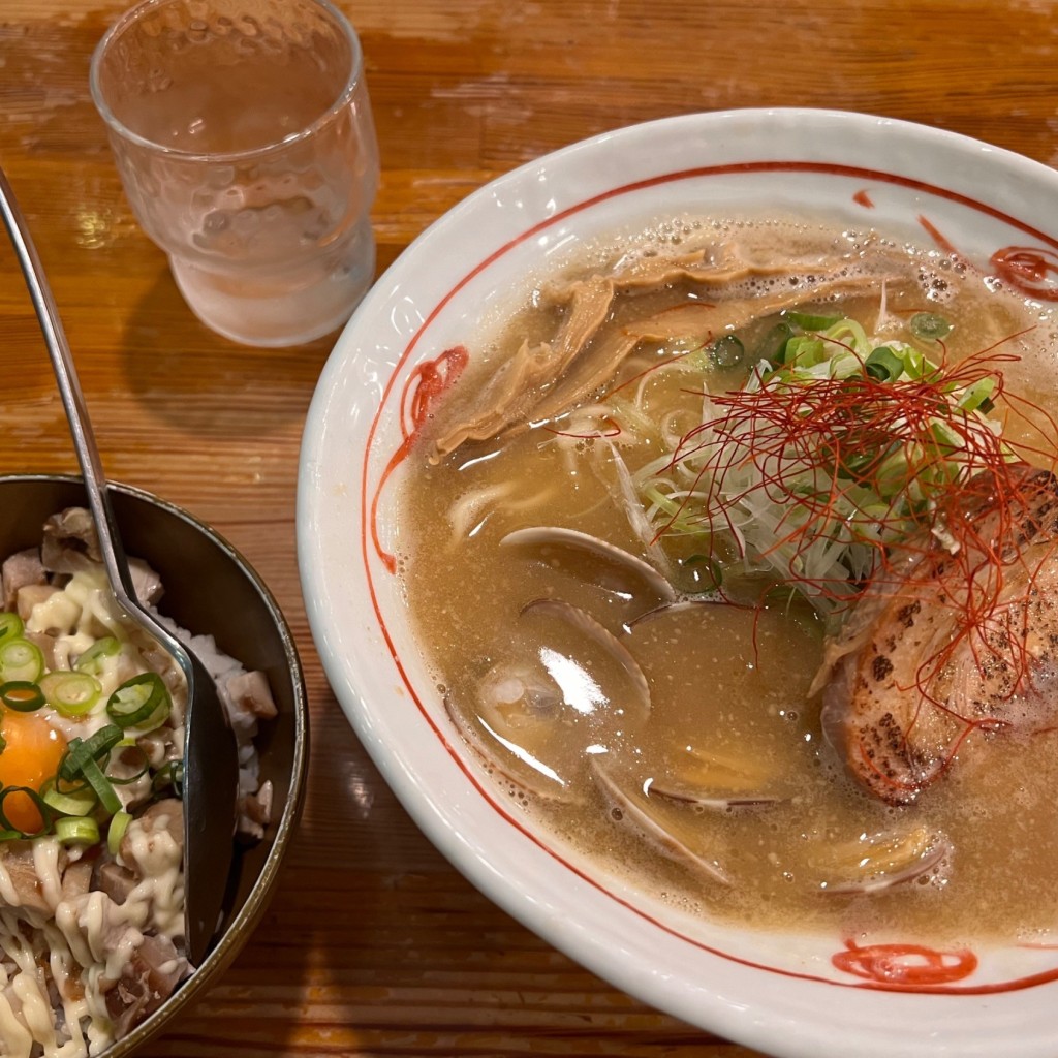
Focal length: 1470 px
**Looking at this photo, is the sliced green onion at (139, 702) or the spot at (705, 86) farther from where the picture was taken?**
the spot at (705, 86)

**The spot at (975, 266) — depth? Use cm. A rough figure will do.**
39 centimeters

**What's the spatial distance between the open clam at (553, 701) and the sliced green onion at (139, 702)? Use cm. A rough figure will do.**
10 centimeters

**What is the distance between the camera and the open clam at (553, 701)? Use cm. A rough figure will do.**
34 centimeters

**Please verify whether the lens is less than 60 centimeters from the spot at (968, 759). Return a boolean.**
true

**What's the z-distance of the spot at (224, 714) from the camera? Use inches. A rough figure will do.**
14 inches

